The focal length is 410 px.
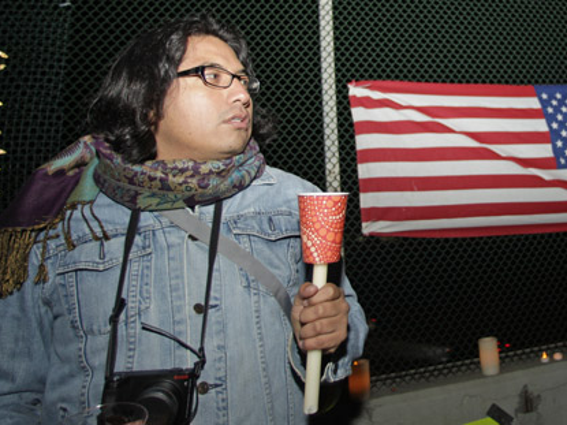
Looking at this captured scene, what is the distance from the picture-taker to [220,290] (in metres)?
1.46

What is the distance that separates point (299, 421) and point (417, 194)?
2094mm

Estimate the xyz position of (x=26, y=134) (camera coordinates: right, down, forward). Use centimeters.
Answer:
(-163, -50, 283)

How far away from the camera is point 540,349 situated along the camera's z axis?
355 centimetres

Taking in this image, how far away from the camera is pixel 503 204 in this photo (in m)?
3.25

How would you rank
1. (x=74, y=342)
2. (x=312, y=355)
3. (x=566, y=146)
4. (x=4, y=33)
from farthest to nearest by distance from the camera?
(x=566, y=146)
(x=4, y=33)
(x=74, y=342)
(x=312, y=355)

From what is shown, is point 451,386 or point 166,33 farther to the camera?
point 451,386

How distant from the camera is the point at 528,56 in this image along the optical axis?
3.85 metres

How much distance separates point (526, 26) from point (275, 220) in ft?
12.5

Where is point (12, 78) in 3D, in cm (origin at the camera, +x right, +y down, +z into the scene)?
(-173, -87, 286)

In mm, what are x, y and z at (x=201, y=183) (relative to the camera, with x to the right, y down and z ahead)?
(-282, -100, 1477)

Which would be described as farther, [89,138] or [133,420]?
[89,138]

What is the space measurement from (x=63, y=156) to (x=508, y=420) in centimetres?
327

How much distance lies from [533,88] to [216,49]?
3176mm

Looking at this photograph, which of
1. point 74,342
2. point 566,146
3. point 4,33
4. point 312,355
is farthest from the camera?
point 566,146

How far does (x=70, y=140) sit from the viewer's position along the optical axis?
9.91 ft

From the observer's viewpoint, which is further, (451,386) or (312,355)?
(451,386)

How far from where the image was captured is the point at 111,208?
1561mm

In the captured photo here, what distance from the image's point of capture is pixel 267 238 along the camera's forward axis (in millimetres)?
1576

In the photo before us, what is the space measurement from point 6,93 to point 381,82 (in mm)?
2589

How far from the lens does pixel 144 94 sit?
1544 millimetres

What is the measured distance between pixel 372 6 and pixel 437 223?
196 centimetres

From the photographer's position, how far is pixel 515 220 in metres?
3.26
